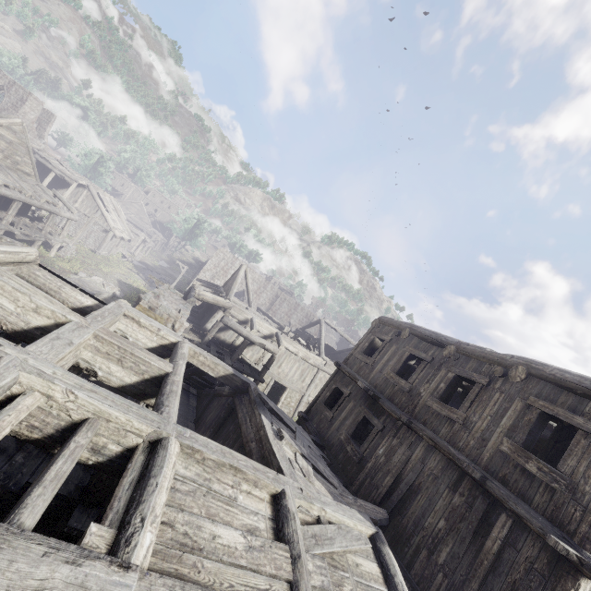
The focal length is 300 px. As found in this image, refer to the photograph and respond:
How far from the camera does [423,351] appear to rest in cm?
1034

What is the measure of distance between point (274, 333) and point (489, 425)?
16.9 meters

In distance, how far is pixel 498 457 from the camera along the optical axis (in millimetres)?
6570

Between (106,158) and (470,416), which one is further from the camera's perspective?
(106,158)

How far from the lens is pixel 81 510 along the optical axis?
19.3ft

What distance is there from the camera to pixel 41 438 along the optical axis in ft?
12.3

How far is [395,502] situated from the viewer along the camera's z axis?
7.55 metres

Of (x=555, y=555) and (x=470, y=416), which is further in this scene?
(x=470, y=416)

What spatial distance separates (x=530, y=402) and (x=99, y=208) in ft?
137

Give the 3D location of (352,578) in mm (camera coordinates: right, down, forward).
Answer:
(867, 4321, 4512)

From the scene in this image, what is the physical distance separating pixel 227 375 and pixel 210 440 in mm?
4306

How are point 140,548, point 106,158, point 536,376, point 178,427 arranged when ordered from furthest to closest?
point 106,158, point 536,376, point 178,427, point 140,548

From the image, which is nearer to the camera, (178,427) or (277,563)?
(277,563)

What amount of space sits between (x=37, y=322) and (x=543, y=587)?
32.5 ft

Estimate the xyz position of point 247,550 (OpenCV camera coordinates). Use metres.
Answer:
(-0.60, 3.18, 3.68)

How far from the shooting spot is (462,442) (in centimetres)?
736

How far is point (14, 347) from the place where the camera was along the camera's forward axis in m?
3.83

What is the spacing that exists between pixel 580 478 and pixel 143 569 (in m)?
7.13

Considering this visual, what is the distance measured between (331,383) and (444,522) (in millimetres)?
6864

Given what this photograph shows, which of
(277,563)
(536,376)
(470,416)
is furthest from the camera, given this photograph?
(470,416)

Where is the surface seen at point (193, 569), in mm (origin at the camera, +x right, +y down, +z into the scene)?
(-1099, 2950, 3184)

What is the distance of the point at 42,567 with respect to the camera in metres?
2.17

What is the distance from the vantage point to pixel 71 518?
5625mm
